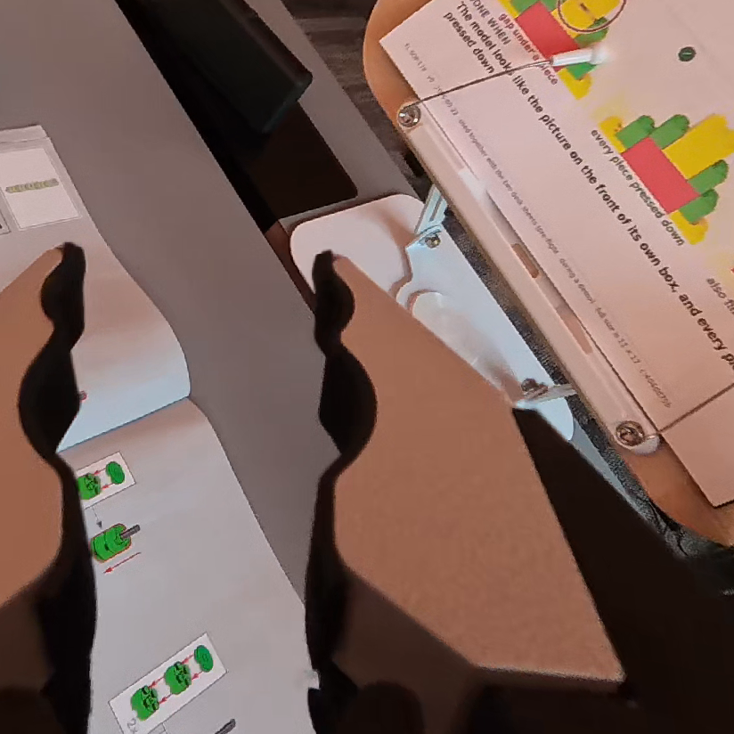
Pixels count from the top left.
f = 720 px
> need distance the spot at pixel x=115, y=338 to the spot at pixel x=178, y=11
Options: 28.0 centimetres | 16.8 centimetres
28.0 centimetres
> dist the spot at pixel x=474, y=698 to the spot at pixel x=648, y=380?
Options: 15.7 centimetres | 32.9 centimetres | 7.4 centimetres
32.9 centimetres
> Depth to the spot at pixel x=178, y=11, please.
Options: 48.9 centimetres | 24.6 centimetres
48.9 centimetres
